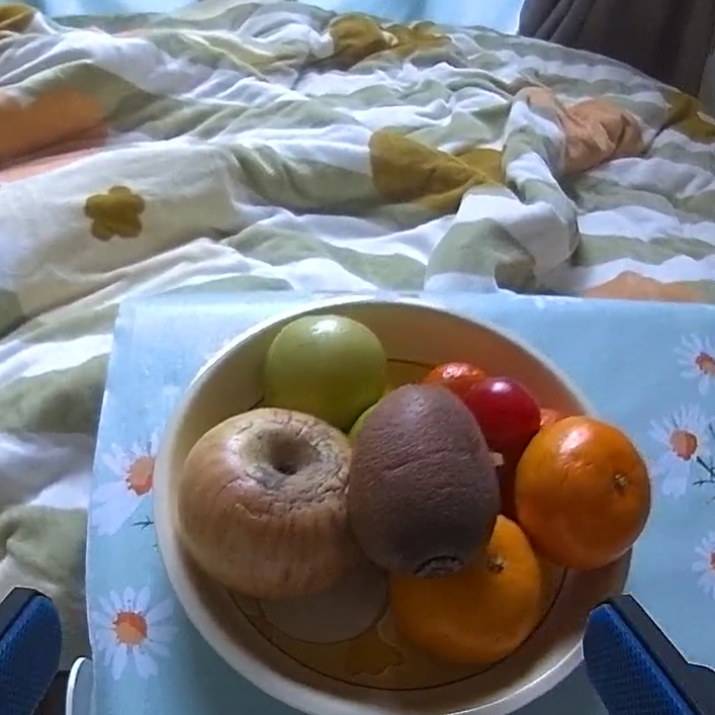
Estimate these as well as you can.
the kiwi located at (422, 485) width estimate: 4.8 cm.
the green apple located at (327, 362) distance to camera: 25.7 cm.
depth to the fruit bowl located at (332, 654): 23.3 cm.
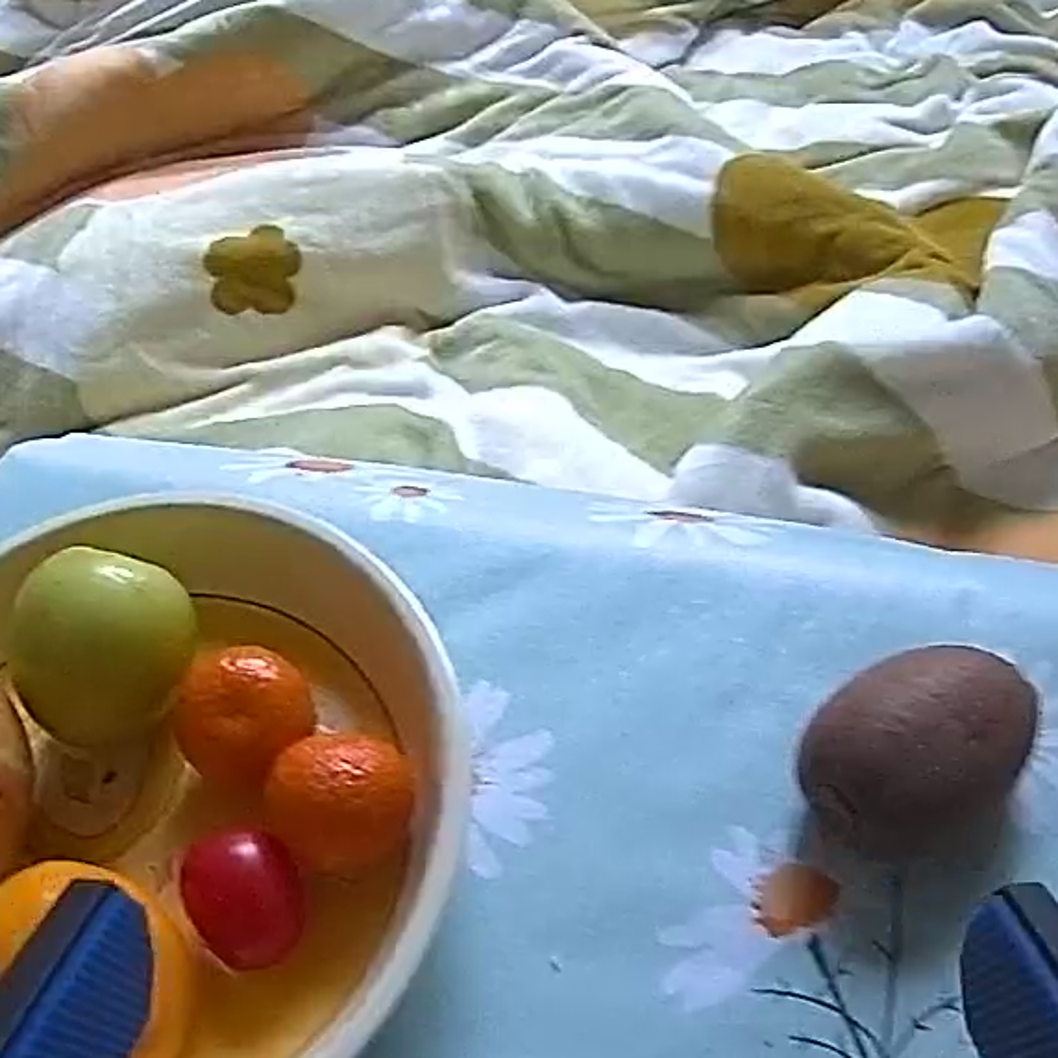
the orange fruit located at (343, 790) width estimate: 3.8 cm.
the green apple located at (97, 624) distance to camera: 28.4 cm.
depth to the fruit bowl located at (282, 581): 32.7 cm.
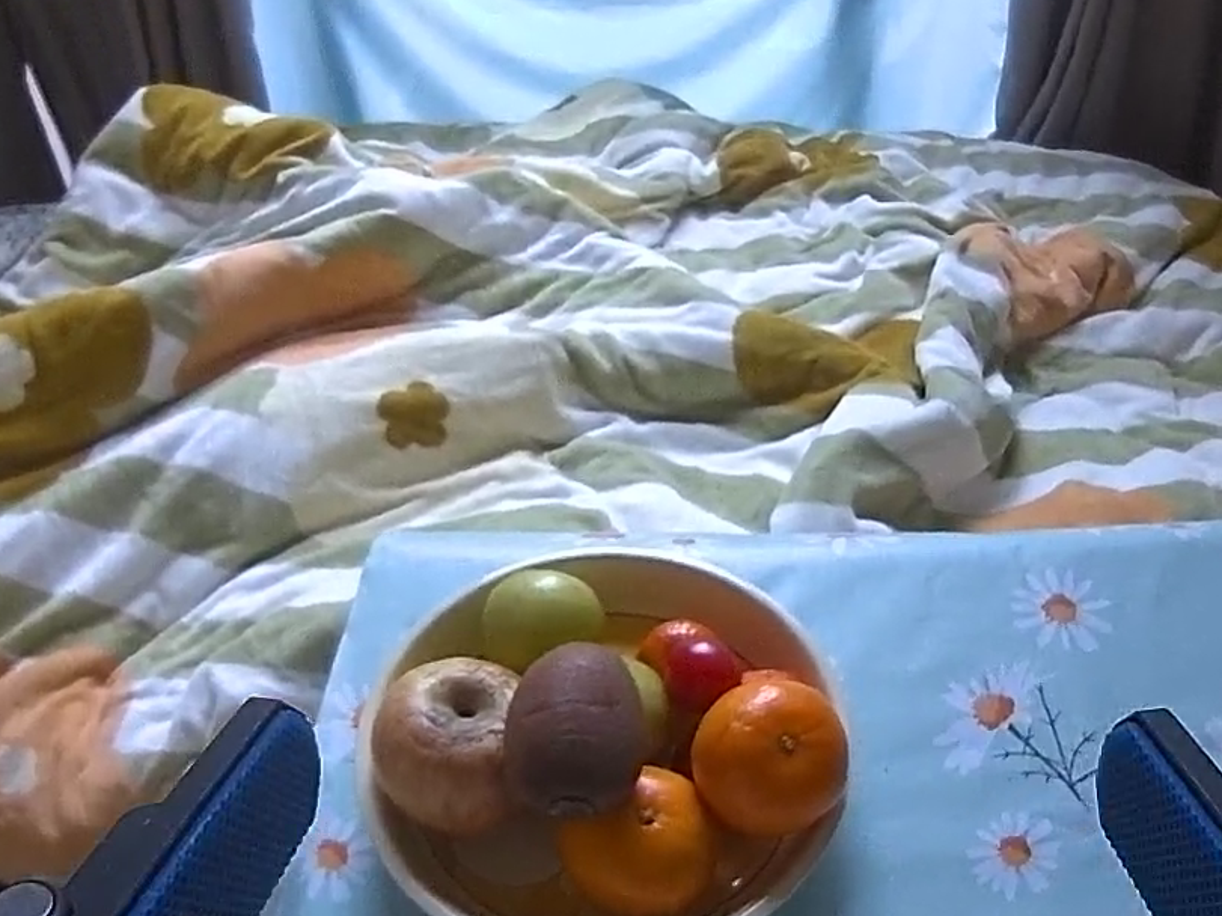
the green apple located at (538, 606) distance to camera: 38.4 cm.
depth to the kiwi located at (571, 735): 29.9 cm.
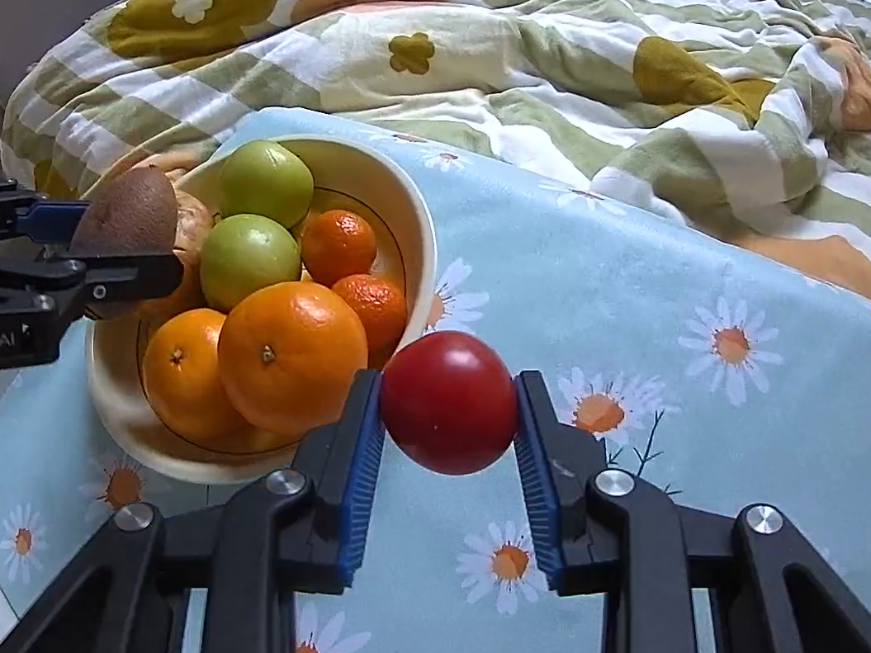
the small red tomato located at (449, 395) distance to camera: 10.2 cm.
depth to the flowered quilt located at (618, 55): 57.7 cm.
